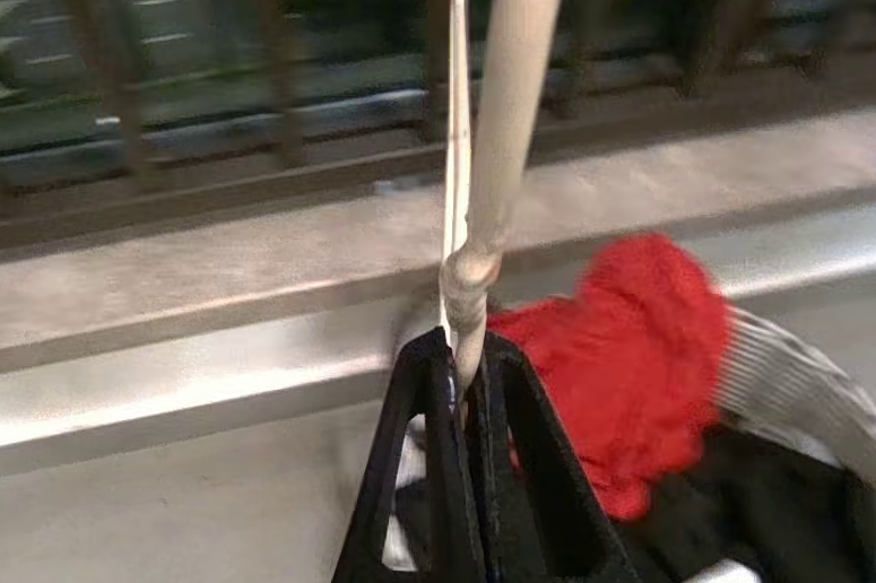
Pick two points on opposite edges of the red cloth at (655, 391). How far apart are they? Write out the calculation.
True size ~ 15.6 cm
Edge pixels: (584, 278), (698, 459)
Size in the image = sqrt((698 - 584)**2 + (459 - 278)**2) = 214 px
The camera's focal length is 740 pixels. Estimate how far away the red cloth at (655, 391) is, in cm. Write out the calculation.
Distance = focal length * true size / size in the image = 740 * 15.6 / 214 = 53.9 cm
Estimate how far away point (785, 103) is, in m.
0.72
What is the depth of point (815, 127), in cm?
74.6
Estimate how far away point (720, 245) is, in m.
0.82
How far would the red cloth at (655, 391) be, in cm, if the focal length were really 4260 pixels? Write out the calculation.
Distance = focal length * true size / size in the image = 4260 * 15.6 / 214 = 310.5 cm
